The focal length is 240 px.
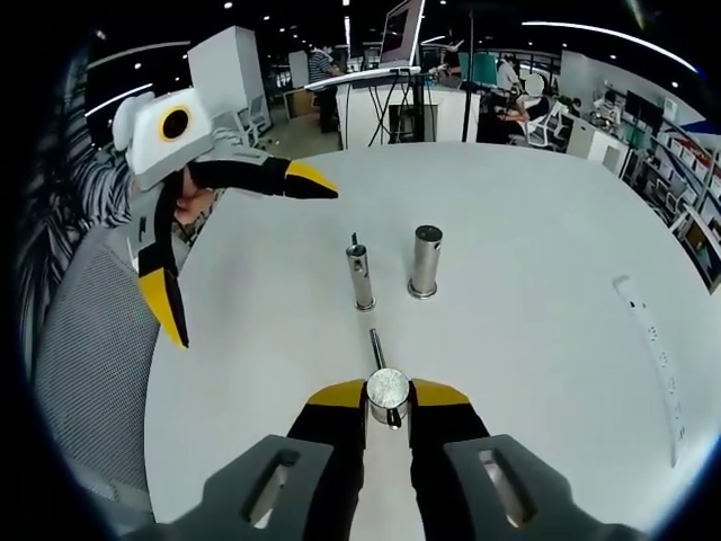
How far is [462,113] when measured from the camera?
151.4 centimetres

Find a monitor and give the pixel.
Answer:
[404,32]

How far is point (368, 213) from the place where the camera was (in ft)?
0.971

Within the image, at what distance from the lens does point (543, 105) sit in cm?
138.5

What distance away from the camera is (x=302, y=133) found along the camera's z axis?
3.050m

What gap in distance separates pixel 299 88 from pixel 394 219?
4720 mm

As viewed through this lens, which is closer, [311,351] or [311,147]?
[311,351]

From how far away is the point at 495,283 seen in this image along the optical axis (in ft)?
0.695

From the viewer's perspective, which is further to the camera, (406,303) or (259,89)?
(259,89)

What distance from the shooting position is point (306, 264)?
24.5 cm

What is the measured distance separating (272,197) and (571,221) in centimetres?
48.6

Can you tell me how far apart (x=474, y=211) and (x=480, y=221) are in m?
0.022

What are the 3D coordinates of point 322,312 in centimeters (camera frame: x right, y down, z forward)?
(-4.6, 3.2, 20.5)

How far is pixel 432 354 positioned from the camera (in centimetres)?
17.3

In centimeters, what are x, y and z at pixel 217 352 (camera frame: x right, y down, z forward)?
(-14.7, 7.1, 18.0)

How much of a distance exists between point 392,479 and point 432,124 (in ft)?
6.906

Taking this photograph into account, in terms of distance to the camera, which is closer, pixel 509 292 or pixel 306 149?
pixel 509 292

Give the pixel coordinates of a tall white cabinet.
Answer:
[227,68]

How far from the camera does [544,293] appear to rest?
0.198 metres
